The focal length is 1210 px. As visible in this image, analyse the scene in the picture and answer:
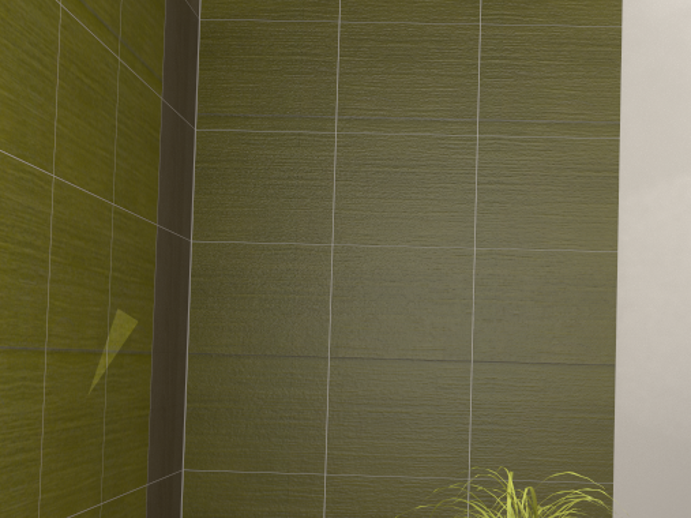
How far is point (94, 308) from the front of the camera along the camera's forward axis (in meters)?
3.28

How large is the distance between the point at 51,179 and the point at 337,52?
182cm

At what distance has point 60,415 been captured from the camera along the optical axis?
301 centimetres

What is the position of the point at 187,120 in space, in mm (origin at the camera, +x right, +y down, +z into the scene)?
(-565, -495, 4385)

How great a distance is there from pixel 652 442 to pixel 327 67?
5.94 feet

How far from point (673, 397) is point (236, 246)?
5.53ft

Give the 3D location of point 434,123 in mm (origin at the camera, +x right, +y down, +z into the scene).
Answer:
(327, -498, 4452)

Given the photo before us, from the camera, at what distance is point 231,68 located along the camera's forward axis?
453cm

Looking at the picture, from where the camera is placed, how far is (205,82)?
4.54 m

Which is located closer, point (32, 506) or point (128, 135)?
point (32, 506)

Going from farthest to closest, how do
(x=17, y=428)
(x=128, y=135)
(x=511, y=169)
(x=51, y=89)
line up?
1. (x=511, y=169)
2. (x=128, y=135)
3. (x=51, y=89)
4. (x=17, y=428)

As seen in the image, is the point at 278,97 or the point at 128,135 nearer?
the point at 128,135

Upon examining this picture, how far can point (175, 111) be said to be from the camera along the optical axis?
419 centimetres

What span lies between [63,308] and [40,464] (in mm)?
391

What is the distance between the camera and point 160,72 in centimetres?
397

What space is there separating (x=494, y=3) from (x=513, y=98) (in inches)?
14.3

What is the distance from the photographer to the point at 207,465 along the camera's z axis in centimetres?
442

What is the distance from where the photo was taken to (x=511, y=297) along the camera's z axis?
4.38m

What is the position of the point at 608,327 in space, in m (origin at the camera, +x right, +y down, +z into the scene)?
(0.95, 0.25, 4.34)

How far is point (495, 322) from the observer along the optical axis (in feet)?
14.4

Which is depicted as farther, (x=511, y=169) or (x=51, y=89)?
(x=511, y=169)

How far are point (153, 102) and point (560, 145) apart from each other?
1495 mm

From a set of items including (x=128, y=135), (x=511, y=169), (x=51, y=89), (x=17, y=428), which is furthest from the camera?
(x=511, y=169)
